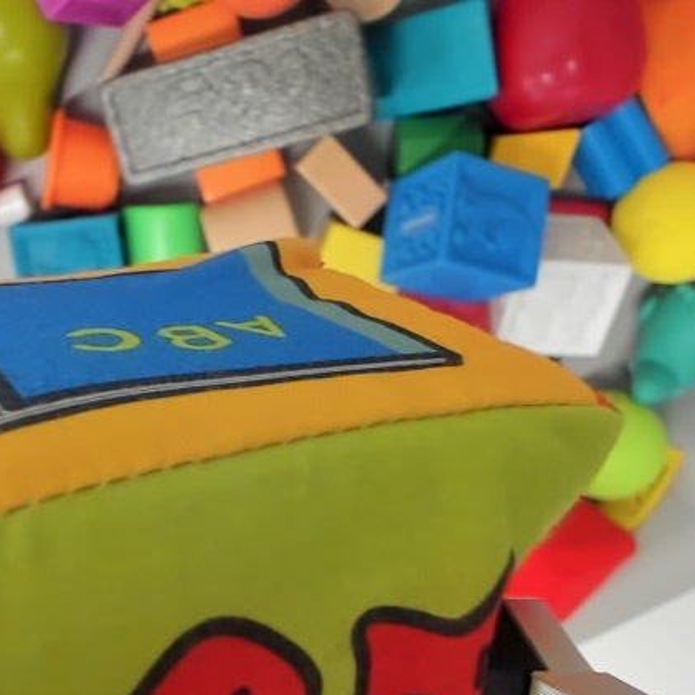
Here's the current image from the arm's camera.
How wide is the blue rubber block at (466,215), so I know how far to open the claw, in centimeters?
I'd put it at 7.6 centimeters.

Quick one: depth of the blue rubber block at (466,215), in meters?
The blue rubber block at (466,215) sits about 0.388 meters away.

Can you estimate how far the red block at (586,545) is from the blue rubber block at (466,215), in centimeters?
Estimated: 19.4 centimeters.

